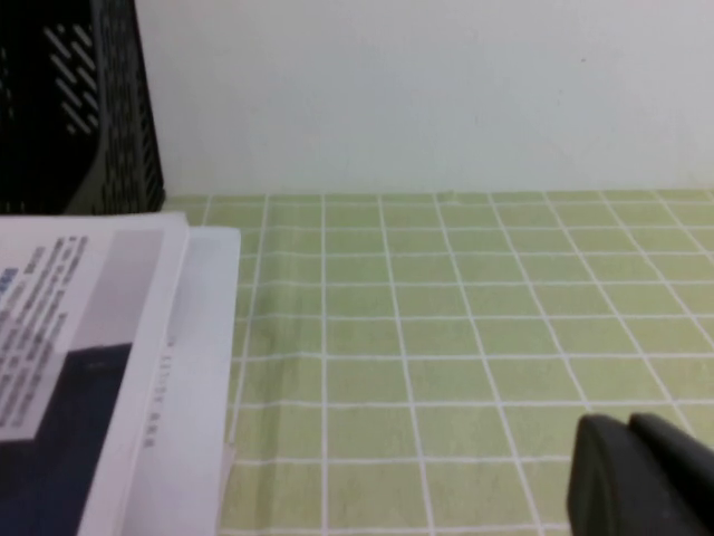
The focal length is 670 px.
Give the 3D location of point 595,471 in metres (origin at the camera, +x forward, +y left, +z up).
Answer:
(0.099, -0.036, -0.028)

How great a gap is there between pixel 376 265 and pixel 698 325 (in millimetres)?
207

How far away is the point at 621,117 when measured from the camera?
1.741ft

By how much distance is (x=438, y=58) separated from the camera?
0.496 metres

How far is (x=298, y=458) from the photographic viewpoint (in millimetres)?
328

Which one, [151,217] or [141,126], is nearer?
[151,217]

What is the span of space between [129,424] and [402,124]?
1.292 feet

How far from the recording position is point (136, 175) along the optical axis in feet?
1.514

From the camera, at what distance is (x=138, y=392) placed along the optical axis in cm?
18.6

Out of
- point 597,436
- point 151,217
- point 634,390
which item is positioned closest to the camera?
point 597,436

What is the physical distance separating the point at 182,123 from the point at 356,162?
0.138 metres

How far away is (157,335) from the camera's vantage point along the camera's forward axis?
8.07 inches

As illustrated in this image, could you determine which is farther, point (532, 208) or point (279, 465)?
point (532, 208)

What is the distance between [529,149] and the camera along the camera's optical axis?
0.542 m

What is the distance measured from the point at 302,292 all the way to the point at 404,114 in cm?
17.3

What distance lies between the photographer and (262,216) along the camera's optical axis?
20.56 inches

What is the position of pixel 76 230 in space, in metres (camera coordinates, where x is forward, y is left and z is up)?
(0.253, 0.101, 0.017)

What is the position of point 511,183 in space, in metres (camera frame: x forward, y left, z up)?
(0.560, -0.135, 0.077)

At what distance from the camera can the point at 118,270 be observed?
0.233 metres

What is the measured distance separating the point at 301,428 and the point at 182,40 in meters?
0.294

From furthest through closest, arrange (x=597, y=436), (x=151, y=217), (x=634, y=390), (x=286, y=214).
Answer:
(x=286, y=214), (x=634, y=390), (x=151, y=217), (x=597, y=436)

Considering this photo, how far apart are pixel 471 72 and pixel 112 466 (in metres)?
0.418
